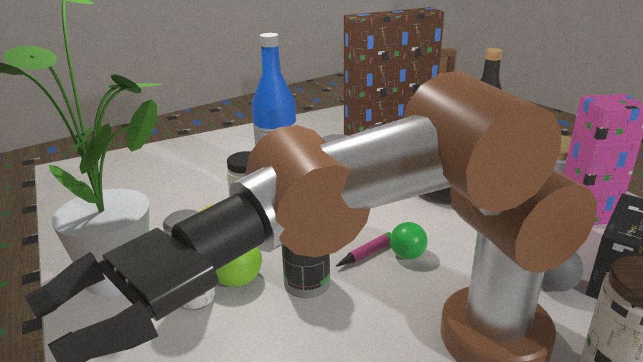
> Given 70 centimetres, is the surface at (105,324) nearer the camera than that?
(A) Yes
(B) No
A
> Given 100 centimetres, is the ball seen at (408,240) nearer the camera than that?
(A) Yes
(B) No
A
> Given 190 centimetres, is the marker seen at (366,249) nearer the camera than that?
(A) No
(B) Yes
B
